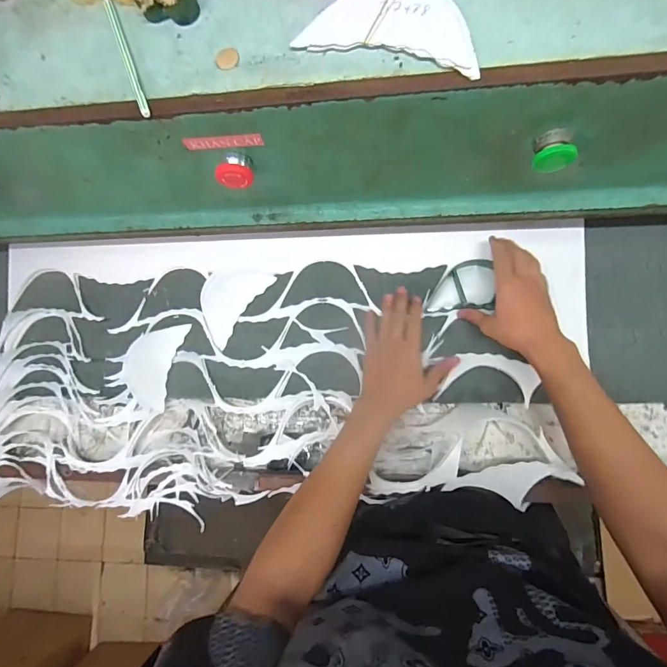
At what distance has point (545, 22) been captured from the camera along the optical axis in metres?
0.305

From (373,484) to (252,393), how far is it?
0.723ft

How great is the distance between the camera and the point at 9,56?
36.8 cm

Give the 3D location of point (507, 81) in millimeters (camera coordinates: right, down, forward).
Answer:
(141, -203, 303)

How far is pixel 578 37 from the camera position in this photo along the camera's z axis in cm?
29.8

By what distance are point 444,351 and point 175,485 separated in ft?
1.469

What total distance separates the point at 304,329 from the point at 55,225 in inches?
15.55

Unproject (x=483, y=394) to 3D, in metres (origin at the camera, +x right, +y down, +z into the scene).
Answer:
(0.213, 0.086, 0.548)

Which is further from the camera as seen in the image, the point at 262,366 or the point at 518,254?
the point at 262,366

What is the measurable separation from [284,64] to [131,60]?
0.145 meters

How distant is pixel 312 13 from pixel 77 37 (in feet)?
0.736

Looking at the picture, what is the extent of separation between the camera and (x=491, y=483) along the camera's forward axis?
19.40 inches

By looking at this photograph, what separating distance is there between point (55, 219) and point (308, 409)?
0.466 m

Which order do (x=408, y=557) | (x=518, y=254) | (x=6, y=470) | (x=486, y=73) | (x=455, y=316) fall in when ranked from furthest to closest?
(x=6, y=470) → (x=455, y=316) → (x=518, y=254) → (x=408, y=557) → (x=486, y=73)

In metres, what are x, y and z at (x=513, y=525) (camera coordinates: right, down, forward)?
(0.232, 0.247, 0.501)

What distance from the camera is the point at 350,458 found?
45.6 centimetres

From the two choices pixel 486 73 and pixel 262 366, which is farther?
pixel 262 366

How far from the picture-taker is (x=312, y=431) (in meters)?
0.600

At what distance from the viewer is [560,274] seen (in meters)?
0.589

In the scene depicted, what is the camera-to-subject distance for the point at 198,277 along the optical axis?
0.619 metres

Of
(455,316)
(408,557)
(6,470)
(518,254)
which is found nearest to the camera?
(408,557)

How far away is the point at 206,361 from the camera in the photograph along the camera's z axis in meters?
0.600

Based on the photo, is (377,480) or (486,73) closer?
(486,73)
